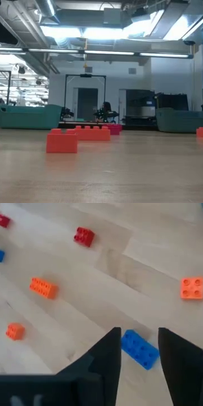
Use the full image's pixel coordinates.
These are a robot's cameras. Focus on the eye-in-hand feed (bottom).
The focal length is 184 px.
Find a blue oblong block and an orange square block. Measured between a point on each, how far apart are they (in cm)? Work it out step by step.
Blue oblong block: at (140, 349), depth ≈ 29.0 cm
Orange square block: at (191, 288), depth ≈ 27.3 cm
Offset in the image plane ≈ 12.1 cm
Depth offset = 29.0 - 27.3 = 1.7 cm
Total distance = sqrt(offset in the image plane^2 + depth offset^2) = sqrt(12.1^2 + 1.7^2) = 12.2 cm
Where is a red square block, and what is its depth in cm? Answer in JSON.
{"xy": [84, 237], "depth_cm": 37.1}
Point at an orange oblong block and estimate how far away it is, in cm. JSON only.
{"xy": [43, 287], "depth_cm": 40.3}
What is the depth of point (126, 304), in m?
0.334
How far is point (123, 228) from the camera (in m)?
0.355
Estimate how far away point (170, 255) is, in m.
0.310
